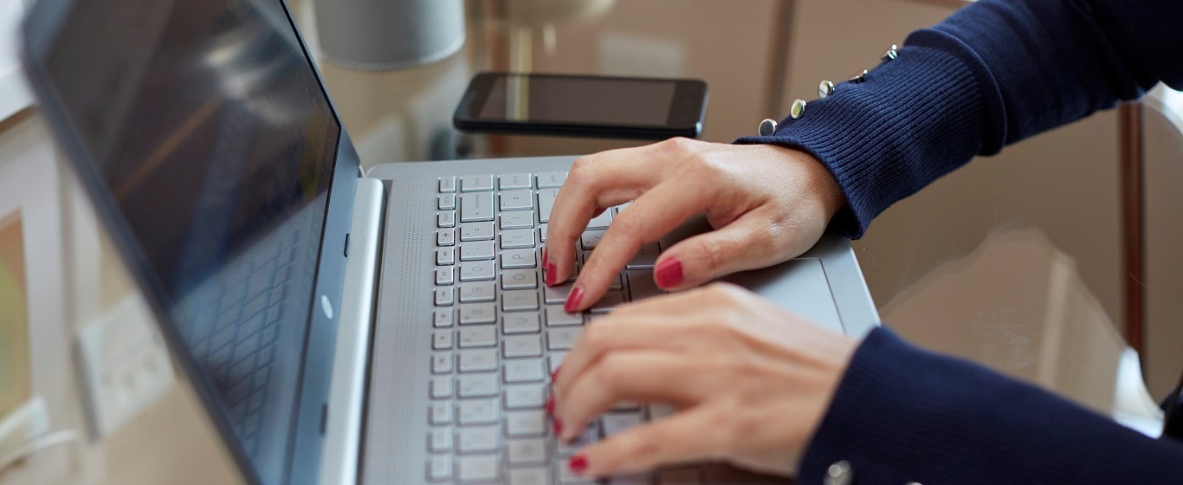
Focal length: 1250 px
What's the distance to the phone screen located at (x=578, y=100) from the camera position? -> 67.9 centimeters.
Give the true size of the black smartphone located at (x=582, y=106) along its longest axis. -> 13.3 centimeters.
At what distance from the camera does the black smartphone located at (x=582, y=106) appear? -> 67.3 centimeters.
